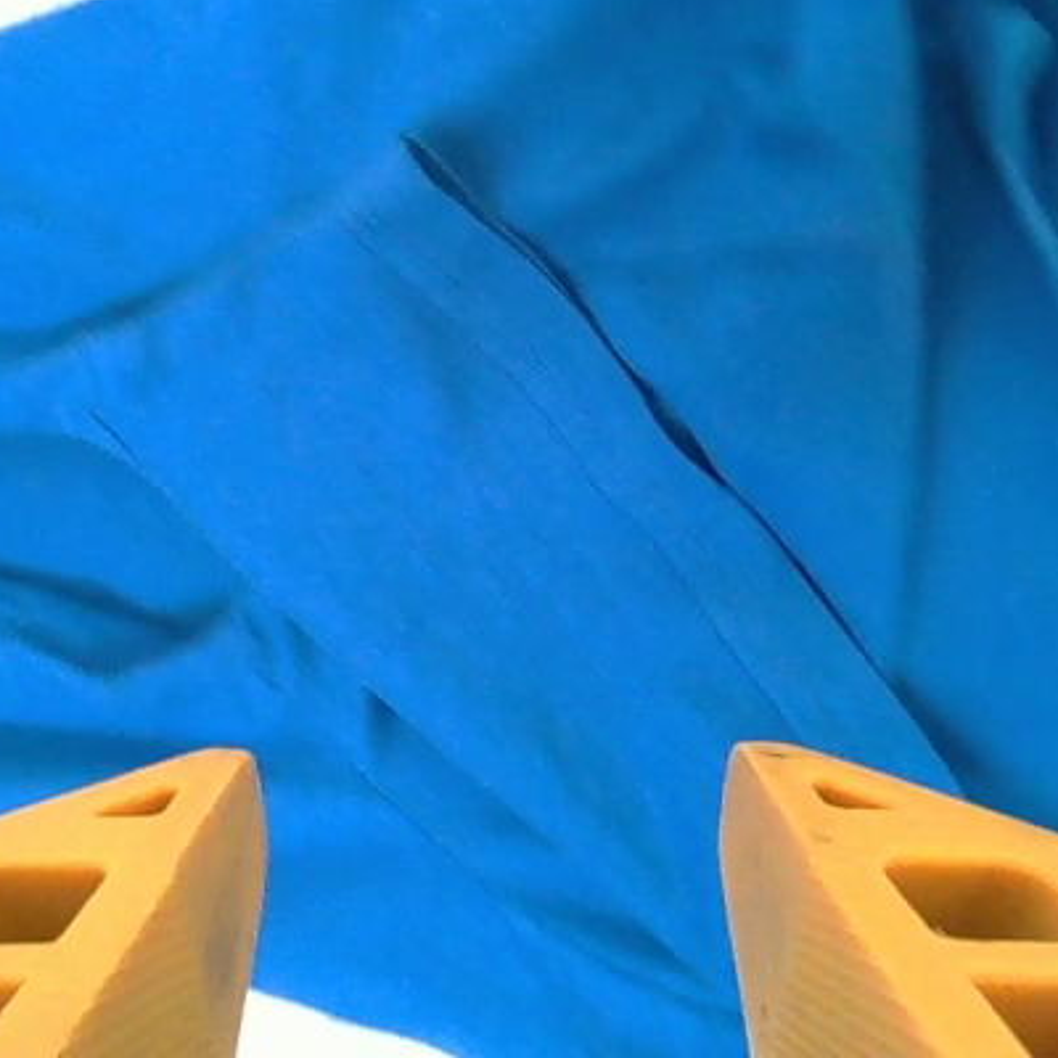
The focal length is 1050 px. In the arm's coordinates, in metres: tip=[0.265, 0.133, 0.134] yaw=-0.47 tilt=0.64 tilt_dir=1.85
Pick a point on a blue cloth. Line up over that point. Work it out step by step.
Blue cloth: pixel (498, 345)
Going straight down, the gripper lands at: (776, 595)
Gap right in the picture ≈ -0.055 m
Gap up in the picture ≈ 0.049 m
Picture right, in the arm's axes = (cos(yaw), sin(yaw)) = (cos(-0.47), sin(-0.47)) = (0.892, -0.453)
Picture up, in the arm's axes = (-sin(yaw), cos(yaw)) = (0.453, 0.892)
Move = gap right * picture right + gap up * picture up = -0.055 * (0.892, -0.453) + 0.049 * (0.453, 0.892) = (-0.027, 0.069) m
Target = tip + move = (0.265, 0.133) + (-0.027, 0.069) = (0.238, 0.202) m
Length of the move = sqrt((-0.027)^2 + 0.069^2) = 0.074 m
Already lined up (within 0.02 m)? 0.074 >= 0.02, so no
